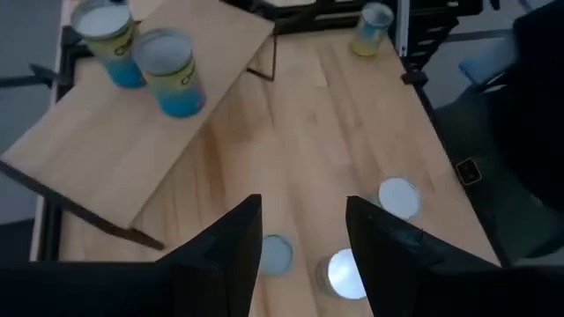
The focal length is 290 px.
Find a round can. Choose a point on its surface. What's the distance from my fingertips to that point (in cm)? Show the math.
Where the fingertips would meet: at (310, 211), depth ≈ 11.0 cm
Round can: at (376, 16), depth ≈ 59.1 cm
Forward = object depth - fingertip depth = 59.1 - 11.0 = 48.1 cm
Right of the fingertips ≈ 18.3 cm
Down from the fingertips ≈ -32.3 cm
Total distance = √(forward² + right² + down²) = √(48.1² + 18.3² + (-32.3)²) = 60.8 cm
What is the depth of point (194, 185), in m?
0.51
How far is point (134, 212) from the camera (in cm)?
34.4
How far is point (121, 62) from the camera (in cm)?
37.5
